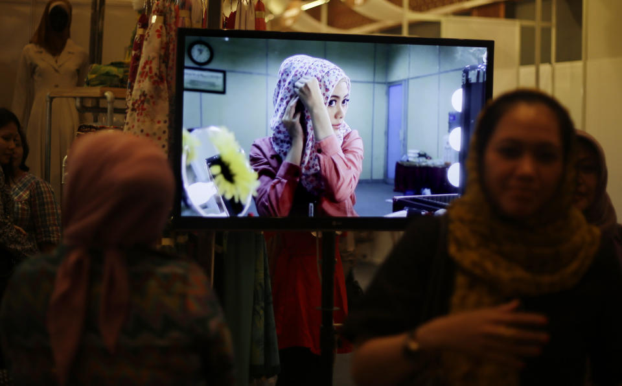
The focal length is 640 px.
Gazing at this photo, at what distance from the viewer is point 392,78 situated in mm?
2699

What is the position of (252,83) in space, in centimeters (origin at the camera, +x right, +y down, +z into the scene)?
(-24, -44, 258)

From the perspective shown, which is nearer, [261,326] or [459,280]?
[459,280]

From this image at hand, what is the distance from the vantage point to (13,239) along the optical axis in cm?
295

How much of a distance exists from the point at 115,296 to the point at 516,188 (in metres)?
0.78

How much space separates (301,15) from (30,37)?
2.66 meters

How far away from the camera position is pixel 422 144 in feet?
9.04

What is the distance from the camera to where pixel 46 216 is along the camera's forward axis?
3215 mm

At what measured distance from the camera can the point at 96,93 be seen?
3.64 meters

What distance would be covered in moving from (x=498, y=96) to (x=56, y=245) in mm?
2608

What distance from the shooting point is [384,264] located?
1.28m

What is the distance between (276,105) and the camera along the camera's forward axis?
8.48 ft

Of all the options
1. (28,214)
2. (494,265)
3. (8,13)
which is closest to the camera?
(494,265)

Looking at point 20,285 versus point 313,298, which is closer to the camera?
point 20,285

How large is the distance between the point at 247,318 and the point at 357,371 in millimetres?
1685

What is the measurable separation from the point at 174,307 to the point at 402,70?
1.77 m

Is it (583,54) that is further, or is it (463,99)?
(583,54)

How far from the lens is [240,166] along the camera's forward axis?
8.55 ft

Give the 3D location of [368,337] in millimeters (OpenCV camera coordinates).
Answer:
(111, 276, 1223)

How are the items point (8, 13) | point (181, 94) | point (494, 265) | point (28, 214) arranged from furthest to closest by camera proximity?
1. point (8, 13)
2. point (28, 214)
3. point (181, 94)
4. point (494, 265)

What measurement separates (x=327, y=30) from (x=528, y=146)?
5.62 meters

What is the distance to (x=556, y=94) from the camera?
604cm

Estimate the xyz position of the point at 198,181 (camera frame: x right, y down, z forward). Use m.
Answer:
(-0.46, -0.05, 2.59)
